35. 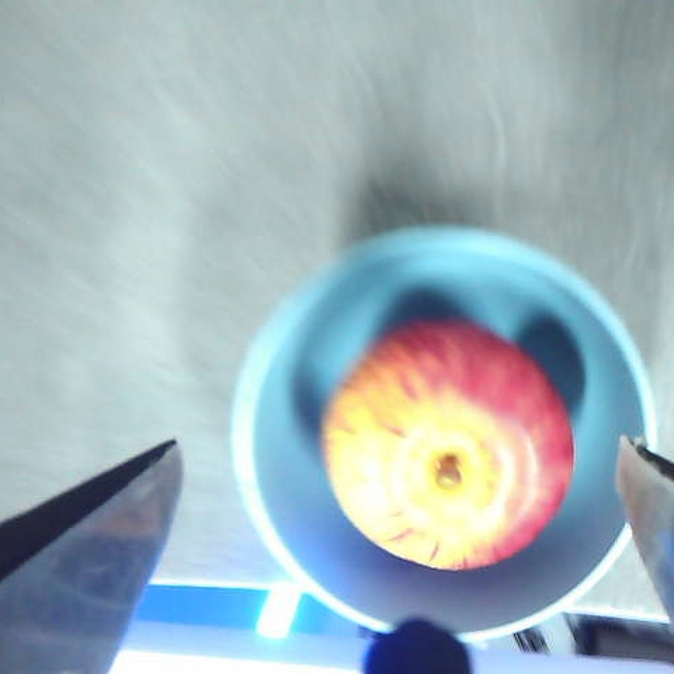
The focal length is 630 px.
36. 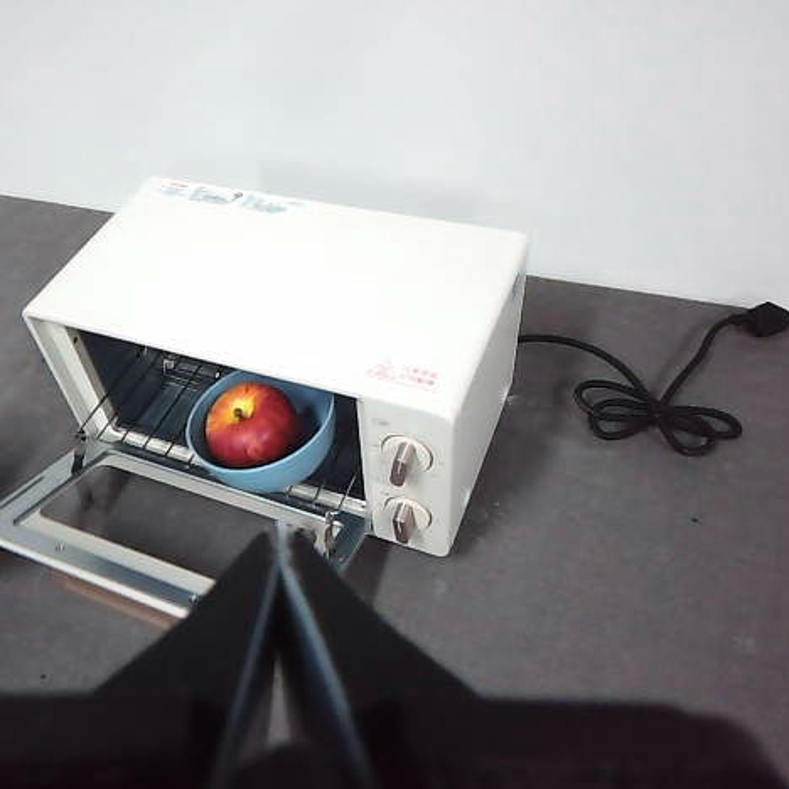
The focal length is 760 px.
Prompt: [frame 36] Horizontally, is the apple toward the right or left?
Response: Left.

